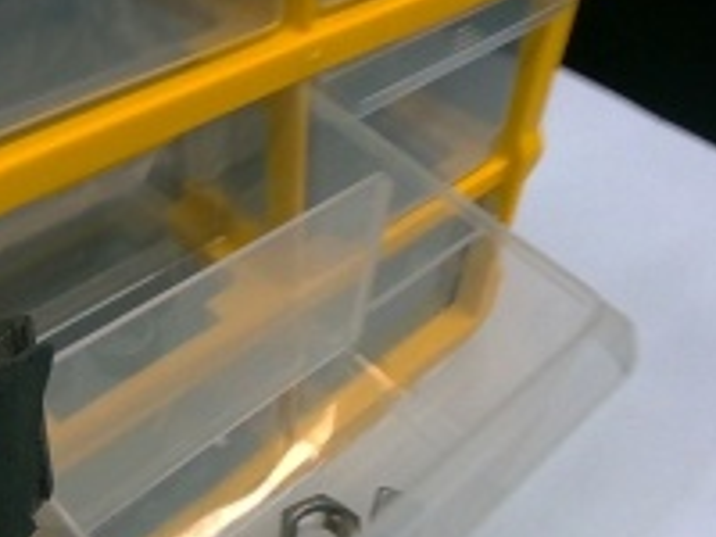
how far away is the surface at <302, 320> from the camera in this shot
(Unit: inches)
Looks like 8.5 inches.

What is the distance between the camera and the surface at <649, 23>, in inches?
Roughly 33.6 inches.

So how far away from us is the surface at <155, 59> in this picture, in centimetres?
Estimated at 18.2 centimetres.

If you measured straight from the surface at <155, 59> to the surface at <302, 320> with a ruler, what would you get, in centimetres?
Approximately 7.8 centimetres.

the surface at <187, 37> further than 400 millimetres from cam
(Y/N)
N

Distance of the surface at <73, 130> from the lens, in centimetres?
Its depth is about 17.0 centimetres.

